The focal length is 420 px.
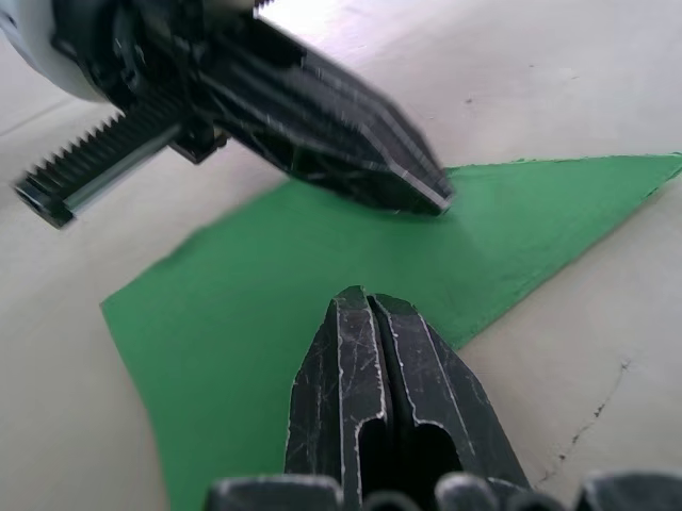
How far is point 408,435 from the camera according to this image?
0.059 m

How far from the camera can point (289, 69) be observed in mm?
107

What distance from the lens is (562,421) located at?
0.083 metres

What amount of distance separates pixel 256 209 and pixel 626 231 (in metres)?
0.104

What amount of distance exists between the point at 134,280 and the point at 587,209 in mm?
134

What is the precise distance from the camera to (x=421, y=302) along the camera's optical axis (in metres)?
0.103

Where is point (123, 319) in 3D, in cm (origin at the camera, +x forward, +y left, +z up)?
(12.4, 6.6, -2.0)

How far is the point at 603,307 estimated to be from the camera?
0.092 m

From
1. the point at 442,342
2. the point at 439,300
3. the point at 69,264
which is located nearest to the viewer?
the point at 442,342

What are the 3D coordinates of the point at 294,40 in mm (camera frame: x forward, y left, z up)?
(111, 13, 57)

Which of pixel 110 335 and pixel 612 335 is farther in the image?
pixel 110 335

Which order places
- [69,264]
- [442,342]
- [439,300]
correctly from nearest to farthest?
1. [442,342]
2. [439,300]
3. [69,264]

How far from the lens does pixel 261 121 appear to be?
107mm

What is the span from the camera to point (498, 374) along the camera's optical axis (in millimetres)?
91

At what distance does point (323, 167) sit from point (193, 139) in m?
0.044

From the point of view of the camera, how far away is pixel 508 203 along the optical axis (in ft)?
0.366

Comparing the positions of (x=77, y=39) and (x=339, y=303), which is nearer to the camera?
(x=339, y=303)

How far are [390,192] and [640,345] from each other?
65 millimetres

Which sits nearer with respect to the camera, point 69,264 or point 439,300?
point 439,300

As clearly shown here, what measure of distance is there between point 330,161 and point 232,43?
0.137 feet

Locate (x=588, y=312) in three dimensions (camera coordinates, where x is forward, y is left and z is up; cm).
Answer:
(9.2, -5.5, -1.3)

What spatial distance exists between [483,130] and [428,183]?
0.044 metres

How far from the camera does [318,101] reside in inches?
4.09
